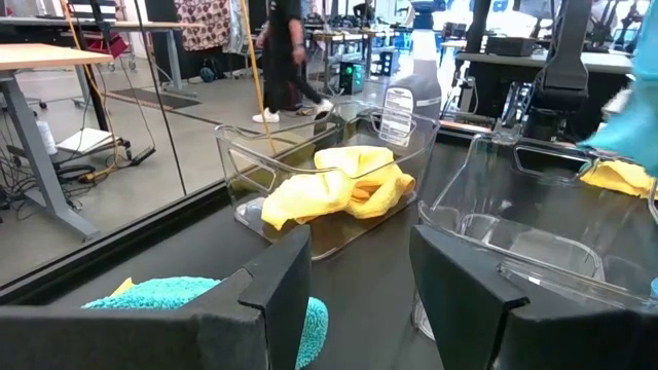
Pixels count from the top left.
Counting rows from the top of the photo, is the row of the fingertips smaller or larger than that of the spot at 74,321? smaller
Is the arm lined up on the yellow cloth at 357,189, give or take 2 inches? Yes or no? no
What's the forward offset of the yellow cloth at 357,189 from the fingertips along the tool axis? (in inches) 10.9 inches
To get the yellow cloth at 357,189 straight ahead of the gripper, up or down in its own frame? down
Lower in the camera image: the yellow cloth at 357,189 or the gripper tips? the gripper tips
